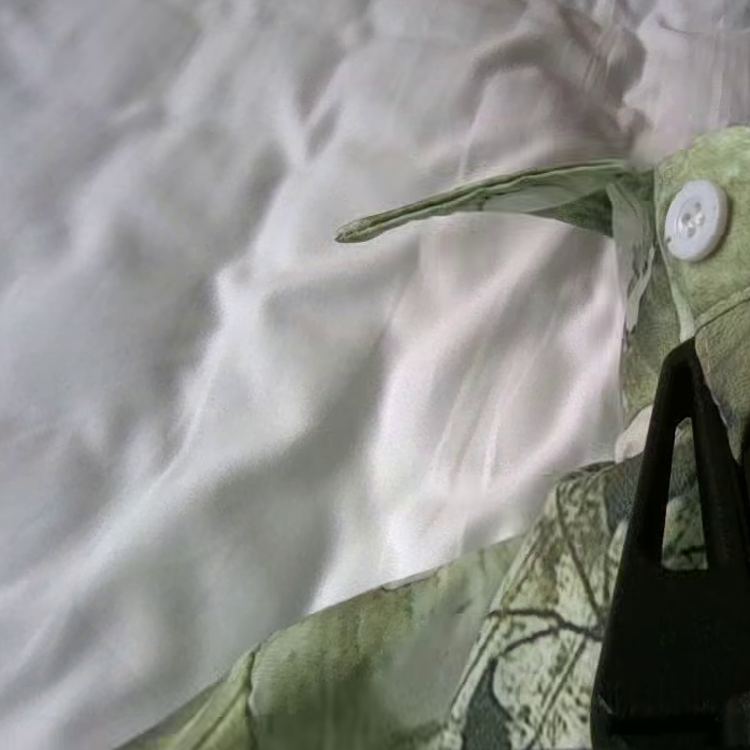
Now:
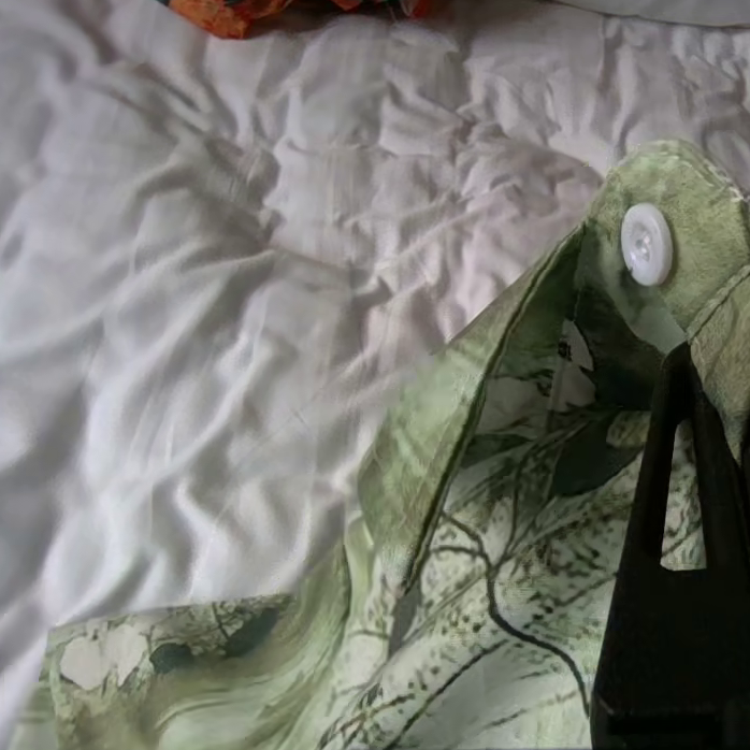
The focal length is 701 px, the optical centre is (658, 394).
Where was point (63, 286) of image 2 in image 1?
[376, 187]
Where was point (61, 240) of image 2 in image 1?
[380, 121]
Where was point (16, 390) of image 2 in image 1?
[304, 333]
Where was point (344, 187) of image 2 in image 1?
[736, 84]
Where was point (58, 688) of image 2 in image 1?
out of view
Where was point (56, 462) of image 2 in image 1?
[339, 451]
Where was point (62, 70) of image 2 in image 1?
out of view
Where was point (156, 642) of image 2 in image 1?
out of view
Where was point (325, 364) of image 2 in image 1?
hidden
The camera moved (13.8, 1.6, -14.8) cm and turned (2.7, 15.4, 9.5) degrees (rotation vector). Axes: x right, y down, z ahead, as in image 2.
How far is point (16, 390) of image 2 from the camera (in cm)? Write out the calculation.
Same point in image 1: (304, 333)
Lens distortion: small
Corrected for the turn = (304, 333) rotated by (-2.7, -15.4, -9.5) degrees = (20, 446)
Parallax in y = 446 - 390 = 56 px
Pixels from centre = 446 - 394 = 52 px
Depth = (focal length × move down - pixels from centre × move ahead) / parallax = (701 × 1.6 - 52 × (-14.8)) / 56 = (1121.6 - (-769.6)) / 56 = 1891.2 / 56 = 33.8 cm
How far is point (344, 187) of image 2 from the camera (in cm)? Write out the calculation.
Same point in image 1: (736, 84)
Lens distortion: small
Corrected for the turn = (736, 84) rotated by (-2.7, -15.4, -9.5) degrees = (498, 125)
Parallax in x = 498 - 344 = 154 px
Pixels from centre = 498 - 658 = -160 px
Depth = (focal length × move right - pixels from centre × move ahead) / parallax = (701 × 13.8 - (-160) × (-14.8)) / 154 = (9673.8 - 2368) / 154 = 7305.8 / 154 = 47.4 cm
